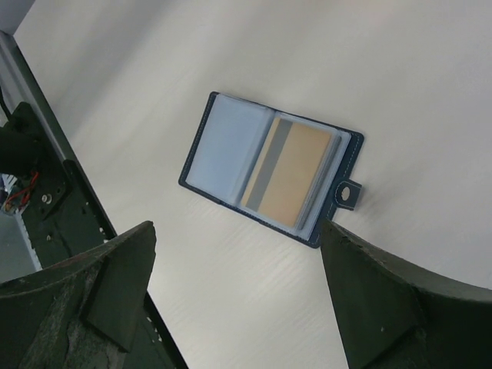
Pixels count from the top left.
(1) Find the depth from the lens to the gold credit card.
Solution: 26 centimeters
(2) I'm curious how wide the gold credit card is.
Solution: 6 centimeters
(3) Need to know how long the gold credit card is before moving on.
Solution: 9 centimeters
